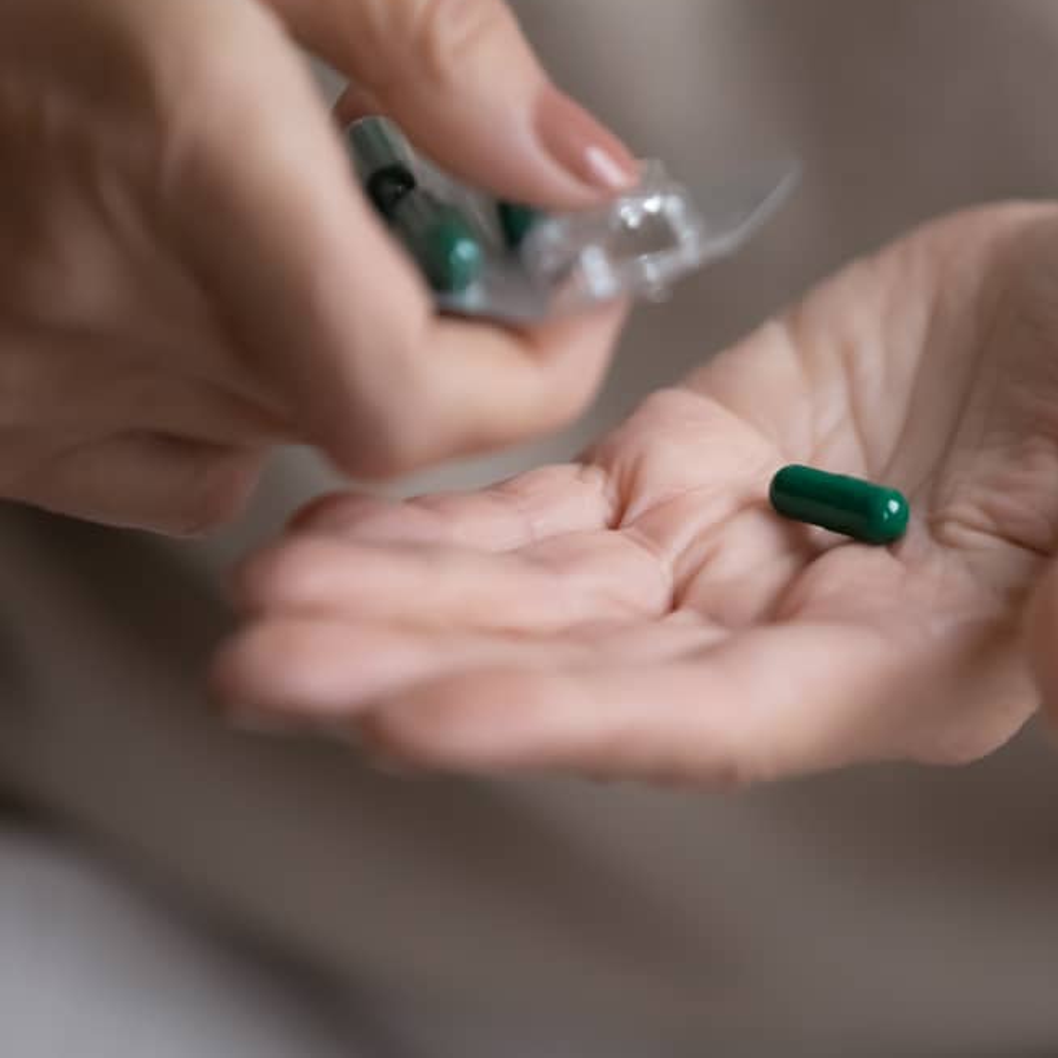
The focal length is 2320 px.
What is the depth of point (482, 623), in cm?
28.9
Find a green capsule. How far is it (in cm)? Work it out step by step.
Location: (840, 503)
Edge pixels: (770, 484), (908, 523)
Span in pixels = sqrt((908 - 770)^2 + (523 - 484)^2) = 143 px
True span: about 2.0 cm
Distance = focal length * true span / span in pixels = 2320 * 2.0 / 143 = 32.4 cm
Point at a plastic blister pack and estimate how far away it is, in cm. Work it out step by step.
Location: (557, 246)
Edge pixels: (389, 224), (748, 236)
Span in pixels = sqrt((748 - 389)^2 + (236 - 224)^2) = 359 px
True span: about 4.8 cm
Distance = focal length * true span / span in pixels = 2320 * 4.8 / 359 = 31.0 cm
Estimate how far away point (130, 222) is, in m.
0.282
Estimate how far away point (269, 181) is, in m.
0.265
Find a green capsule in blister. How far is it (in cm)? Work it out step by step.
Location: (439, 241)
Edge pixels: (405, 196), (473, 285)
Span in pixels = sqrt((473 - 405)^2 + (285 - 196)^2) = 112 px
True span: about 1.4 cm
Distance = focal length * true span / span in pixels = 2320 * 1.4 / 112 = 29.0 cm
